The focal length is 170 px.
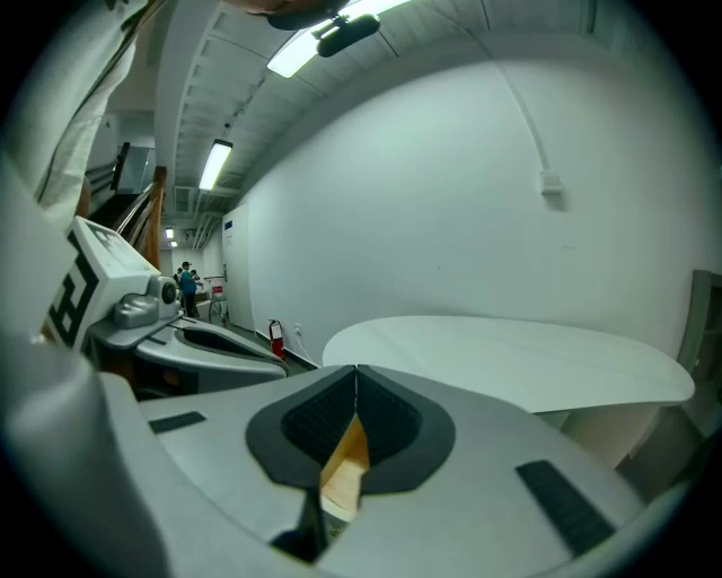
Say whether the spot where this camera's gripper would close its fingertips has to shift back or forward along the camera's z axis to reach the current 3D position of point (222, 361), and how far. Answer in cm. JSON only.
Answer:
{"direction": "back", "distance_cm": 2.5}

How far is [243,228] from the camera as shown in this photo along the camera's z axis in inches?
87.43

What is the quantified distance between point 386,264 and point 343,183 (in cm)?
63.0

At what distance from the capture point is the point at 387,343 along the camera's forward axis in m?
0.50

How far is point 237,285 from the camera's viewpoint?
2.48m

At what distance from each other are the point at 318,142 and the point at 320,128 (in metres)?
0.16

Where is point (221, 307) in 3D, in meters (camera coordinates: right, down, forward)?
(-3.329, 0.550, 3.404)

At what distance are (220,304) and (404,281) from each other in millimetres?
4380

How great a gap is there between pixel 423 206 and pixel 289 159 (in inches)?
58.35

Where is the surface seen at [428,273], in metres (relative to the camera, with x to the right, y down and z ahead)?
(0.328, -0.053, 0.795)

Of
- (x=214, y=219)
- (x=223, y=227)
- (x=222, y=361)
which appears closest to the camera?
(x=222, y=361)

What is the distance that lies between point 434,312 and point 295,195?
4.774 ft

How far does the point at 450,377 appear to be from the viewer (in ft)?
1.03

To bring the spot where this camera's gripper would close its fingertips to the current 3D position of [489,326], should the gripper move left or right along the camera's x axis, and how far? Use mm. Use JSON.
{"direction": "right", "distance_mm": 497}

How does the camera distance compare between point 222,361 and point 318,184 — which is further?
point 318,184

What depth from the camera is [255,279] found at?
2070 mm

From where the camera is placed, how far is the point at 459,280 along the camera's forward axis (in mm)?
709

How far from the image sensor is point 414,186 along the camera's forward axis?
0.78 m

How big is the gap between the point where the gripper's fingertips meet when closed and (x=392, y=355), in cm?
36.7

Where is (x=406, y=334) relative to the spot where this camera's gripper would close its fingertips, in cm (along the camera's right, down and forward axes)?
(16.5, 11.9, 45.6)

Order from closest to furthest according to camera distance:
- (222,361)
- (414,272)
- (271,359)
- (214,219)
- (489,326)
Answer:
1. (222,361)
2. (271,359)
3. (489,326)
4. (414,272)
5. (214,219)

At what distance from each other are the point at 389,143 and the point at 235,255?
2790 millimetres

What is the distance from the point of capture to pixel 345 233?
1073 millimetres

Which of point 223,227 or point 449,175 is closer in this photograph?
point 449,175

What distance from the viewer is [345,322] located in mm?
1153

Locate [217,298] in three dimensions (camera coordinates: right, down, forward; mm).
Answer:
(-3205, 311, 3143)
